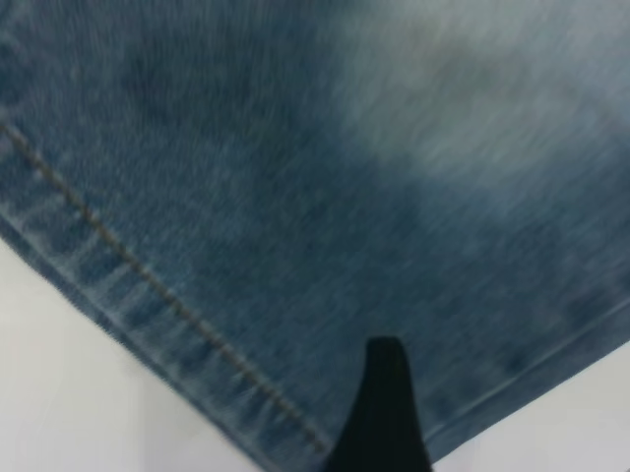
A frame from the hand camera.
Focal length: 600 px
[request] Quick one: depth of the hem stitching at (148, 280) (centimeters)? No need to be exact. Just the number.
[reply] 16
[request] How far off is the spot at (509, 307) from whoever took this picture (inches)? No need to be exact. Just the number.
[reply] 6
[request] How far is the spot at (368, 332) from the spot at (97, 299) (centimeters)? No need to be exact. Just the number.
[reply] 7
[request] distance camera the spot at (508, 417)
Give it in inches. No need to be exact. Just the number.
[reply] 7
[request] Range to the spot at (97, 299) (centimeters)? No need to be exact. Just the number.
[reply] 16
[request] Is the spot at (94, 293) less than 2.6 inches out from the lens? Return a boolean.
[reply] False
